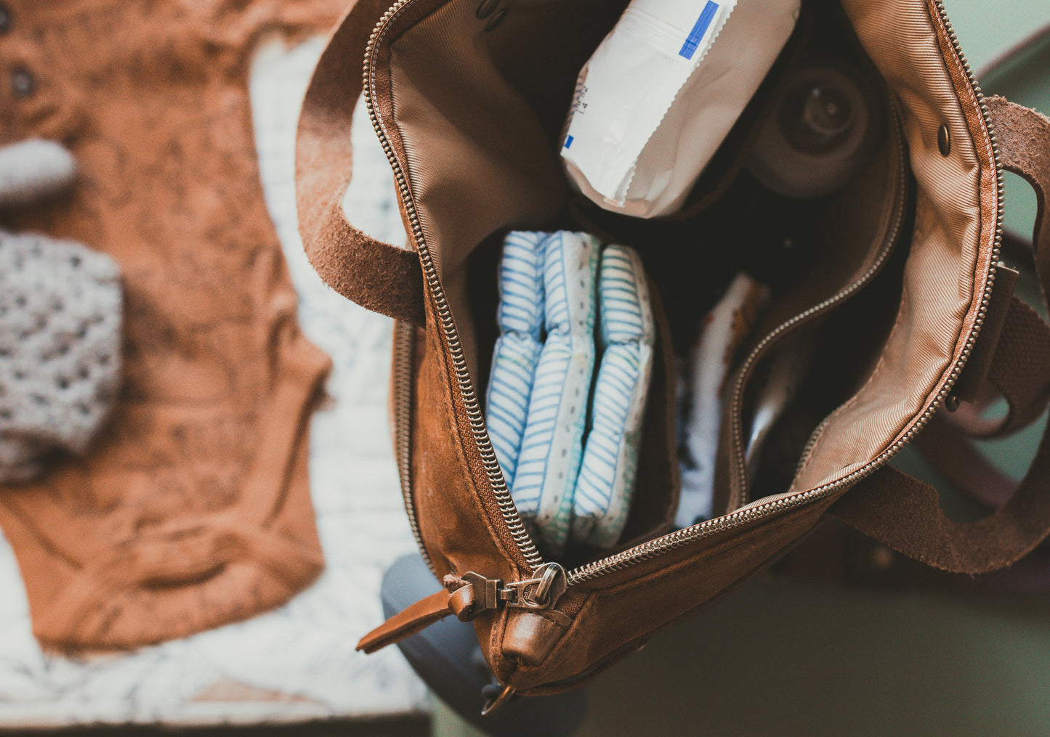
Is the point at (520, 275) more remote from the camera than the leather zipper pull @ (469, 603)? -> Yes.
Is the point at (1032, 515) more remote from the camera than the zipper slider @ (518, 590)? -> Yes.
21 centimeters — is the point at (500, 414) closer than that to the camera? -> No.
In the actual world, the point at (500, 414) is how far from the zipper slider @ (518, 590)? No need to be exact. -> Just about 8 centimeters.
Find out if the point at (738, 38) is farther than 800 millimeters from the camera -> No.
